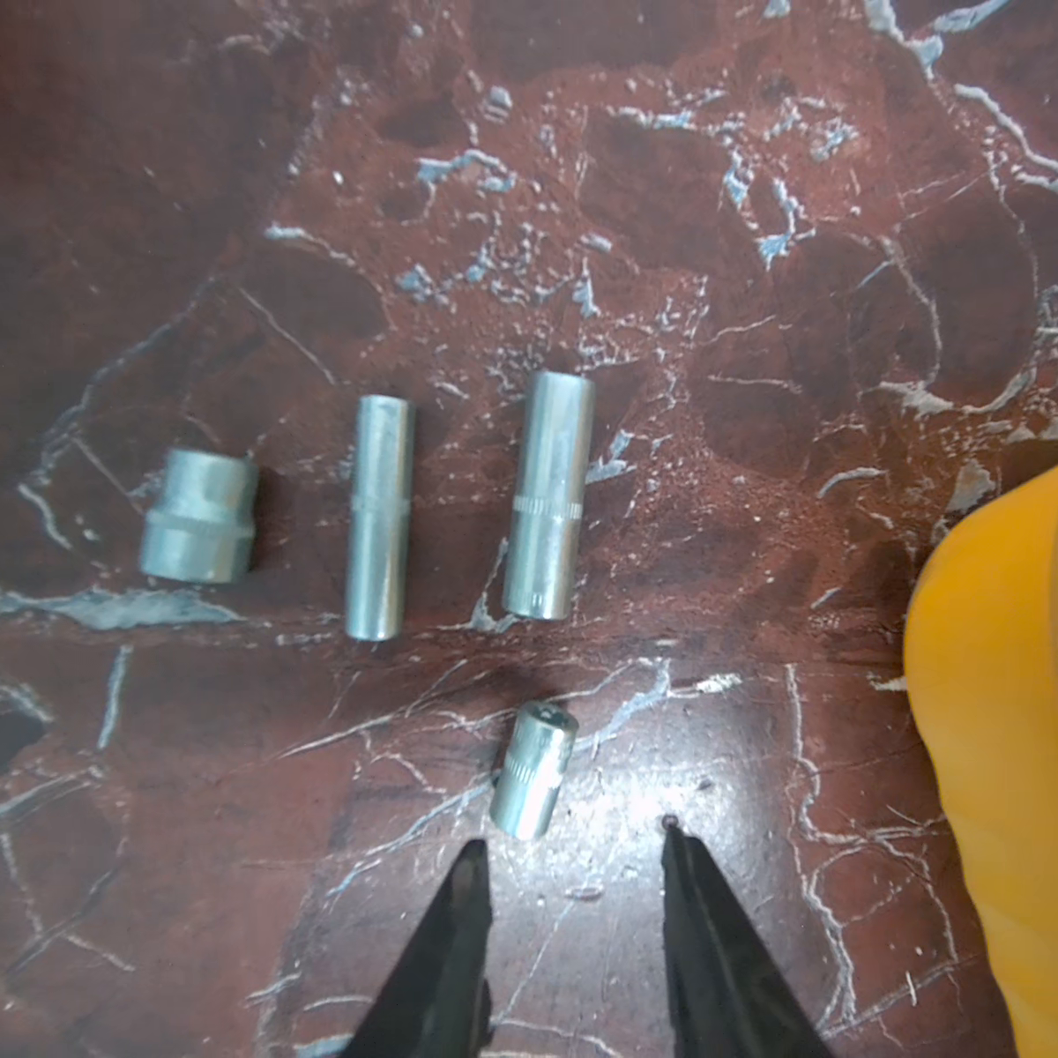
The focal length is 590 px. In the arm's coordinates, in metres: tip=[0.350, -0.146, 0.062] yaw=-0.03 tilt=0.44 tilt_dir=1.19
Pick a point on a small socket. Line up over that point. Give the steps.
Small socket: at (533, 776)
Where the gripper would land: (557, 769)
Error right in the picture ≈ -0.005 m
Error up in the picture ≈ -0.001 m
Picture right, in the arm's axes = (cos(yaw), sin(yaw)) = (cos(-0.03), sin(-0.03)) = (1.000, -0.030)
Picture up, in the arm's axes = (-sin(yaw), cos(yaw)) = (0.030, 1.000)
Move = error right × picture right + error up × picture up = -0.005 × (1.000, -0.030) + (-0.001) × (0.030, 1.000) = (-0.005, -0.001) m
Target = tip + move = (0.350, -0.146) + (-0.005, -0.001) = (0.345, -0.147) m
Distance to move = √((-0.005)² + (-0.001)²) = 0.005 m
Lined up already (within 0.02 m)? 0.005 < 0.02, so yes
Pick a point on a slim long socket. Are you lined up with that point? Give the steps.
Slim long socket: at (378, 519)
Where the gripper would land: (557, 769)
Error right in the picture ≈ -0.036 m
Error up in the picture ≈ 0.051 m
Picture right, in the arm's axes = (cos(yaw), sin(yaw)) = (cos(-0.03), sin(-0.03)) = (1.000, -0.030)
Picture up, in the arm's axes = (-sin(yaw), cos(yaw)) = (0.030, 1.000)
Move = error right × picture right + error up × picture up = -0.036 × (1.000, -0.030) + 0.051 × (0.030, 1.000) = (-0.034, 0.052) m
Target = tip + move = (0.350, -0.146) + (-0.034, 0.052) = (0.316, -0.094) m
Distance to move = √((-0.034)² + 0.052²) = 0.062 m
Lined up (within 0.02 m)? 0.062 ≥ 0.02, so no
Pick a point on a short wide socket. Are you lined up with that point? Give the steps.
Short wide socket: at (199, 529)
Where the gripper would land: (557, 769)
Error right in the picture ≈ -0.068 m
Error up in the picture ≈ 0.049 m
Picture right, in the arm's axes = (cos(yaw), sin(yaw)) = (cos(-0.03), sin(-0.03)) = (1.000, -0.030)
Picture up, in the arm's axes = (-sin(yaw), cos(yaw)) = (0.030, 1.000)
Move = error right × picture right + error up × picture up = -0.068 × (1.000, -0.030) + 0.049 × (0.030, 1.000) = (-0.067, 0.051) m
Target = tip + move = (0.350, -0.146) + (-0.067, 0.051) = (0.283, -0.095) m
Distance to move = √((-0.067)² + 0.051²) = 0.084 m
Lined up (within 0.02 m)? 0.084 ≥ 0.02, so no
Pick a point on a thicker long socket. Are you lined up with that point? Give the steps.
Thicker long socket: at (547, 496)
Where the gripper would land: (557, 769)
Error right in the picture ≈ -0.002 m
Error up in the picture ≈ 0.055 m
Picture right, in the arm's axes = (cos(yaw), sin(yaw)) = (cos(-0.03), sin(-0.03)) = (1.000, -0.030)
Picture up, in the arm's axes = (-sin(yaw), cos(yaw)) = (0.030, 1.000)
Move = error right × picture right + error up × picture up = -0.002 × (1.000, -0.030) + 0.055 × (0.030, 1.000) = (0.000, 0.055) m
Target = tip + move = (0.350, -0.146) + (0.000, 0.055) = (0.350, -0.091) m
Distance to move = √(0.000² + 0.055²) = 0.055 m
Lined up (within 0.02 m)? 0.055 ≥ 0.02, so no
